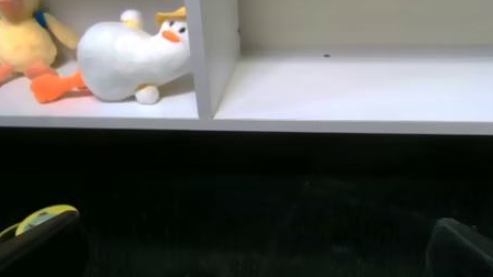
> I want to know the distance between the gripper fingertips and the yellow plush duck @ [24, 46]. Tell me briefly.
40.6 centimeters, roughly.
